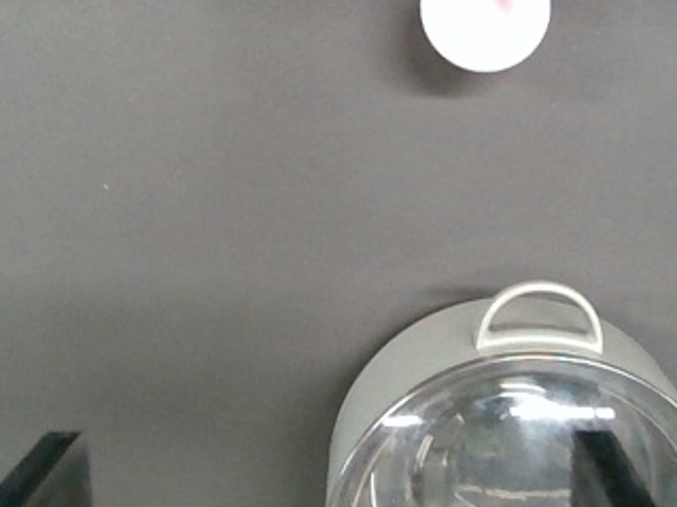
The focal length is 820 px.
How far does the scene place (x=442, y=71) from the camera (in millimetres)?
557

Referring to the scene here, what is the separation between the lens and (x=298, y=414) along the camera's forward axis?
610mm

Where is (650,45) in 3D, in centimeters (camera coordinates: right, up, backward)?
(21.5, 14.3, -54.6)

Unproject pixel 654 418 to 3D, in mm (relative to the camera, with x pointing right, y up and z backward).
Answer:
(181, -94, -474)

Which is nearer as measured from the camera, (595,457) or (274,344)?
(595,457)

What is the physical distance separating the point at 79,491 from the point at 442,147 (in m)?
0.445

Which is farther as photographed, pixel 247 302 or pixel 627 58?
pixel 247 302

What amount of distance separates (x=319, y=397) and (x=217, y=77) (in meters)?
0.240

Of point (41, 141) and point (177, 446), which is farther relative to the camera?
point (177, 446)

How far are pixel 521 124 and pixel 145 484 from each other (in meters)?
0.378

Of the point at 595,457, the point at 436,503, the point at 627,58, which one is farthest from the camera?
the point at 436,503

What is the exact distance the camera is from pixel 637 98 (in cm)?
55.3

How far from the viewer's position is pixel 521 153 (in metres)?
0.565

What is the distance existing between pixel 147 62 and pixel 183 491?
312 millimetres

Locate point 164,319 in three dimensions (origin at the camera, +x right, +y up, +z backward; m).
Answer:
(-0.124, -0.046, -0.601)

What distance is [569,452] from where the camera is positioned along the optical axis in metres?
0.571

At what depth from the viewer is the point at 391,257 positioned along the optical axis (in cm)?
58.4

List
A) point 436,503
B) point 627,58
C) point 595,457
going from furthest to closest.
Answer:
point 436,503, point 627,58, point 595,457

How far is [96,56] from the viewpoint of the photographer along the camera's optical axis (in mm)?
567

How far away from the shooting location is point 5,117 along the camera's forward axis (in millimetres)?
579

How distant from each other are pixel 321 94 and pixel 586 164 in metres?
0.191

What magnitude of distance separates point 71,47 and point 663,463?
0.477 m

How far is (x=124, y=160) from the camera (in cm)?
58.0
